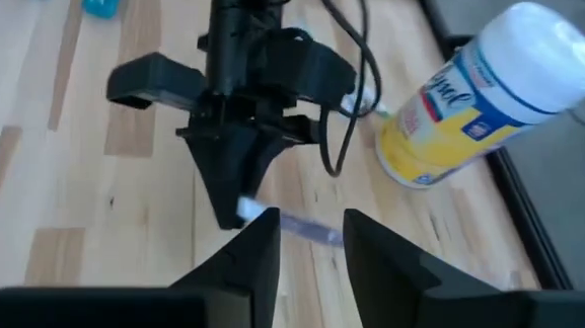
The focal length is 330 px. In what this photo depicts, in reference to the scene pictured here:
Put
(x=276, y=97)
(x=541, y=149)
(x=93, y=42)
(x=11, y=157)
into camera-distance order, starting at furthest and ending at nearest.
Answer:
(x=541, y=149), (x=93, y=42), (x=11, y=157), (x=276, y=97)

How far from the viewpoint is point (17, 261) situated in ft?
0.84

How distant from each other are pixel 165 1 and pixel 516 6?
40.9 centimetres

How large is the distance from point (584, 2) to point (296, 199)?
498.7cm

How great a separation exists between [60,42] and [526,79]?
47.0cm

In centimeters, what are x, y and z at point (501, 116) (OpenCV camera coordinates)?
(19.4, -4.4, 31.2)

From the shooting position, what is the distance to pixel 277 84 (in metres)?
0.22

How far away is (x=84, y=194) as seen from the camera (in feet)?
0.98

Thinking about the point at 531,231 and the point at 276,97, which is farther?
the point at 531,231

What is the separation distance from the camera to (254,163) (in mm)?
245

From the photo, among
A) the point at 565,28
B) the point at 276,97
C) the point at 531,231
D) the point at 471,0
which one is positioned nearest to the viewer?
the point at 276,97

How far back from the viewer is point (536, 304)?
0.04 m

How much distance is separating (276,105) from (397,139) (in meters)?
0.22

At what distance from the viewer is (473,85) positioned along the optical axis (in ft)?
1.03

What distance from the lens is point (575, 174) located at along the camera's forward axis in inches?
86.65

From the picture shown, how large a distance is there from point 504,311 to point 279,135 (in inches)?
8.56

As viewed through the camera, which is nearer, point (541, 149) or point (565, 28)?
point (565, 28)

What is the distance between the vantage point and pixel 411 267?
0.07 metres

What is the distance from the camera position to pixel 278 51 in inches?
8.66

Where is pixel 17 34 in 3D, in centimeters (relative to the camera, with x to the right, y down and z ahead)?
(-30.0, -14.1, 34.7)

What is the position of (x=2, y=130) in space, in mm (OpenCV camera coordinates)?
(-273, -32, 298)

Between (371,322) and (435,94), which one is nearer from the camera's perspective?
(371,322)

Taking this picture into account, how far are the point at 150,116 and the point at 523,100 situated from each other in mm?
364
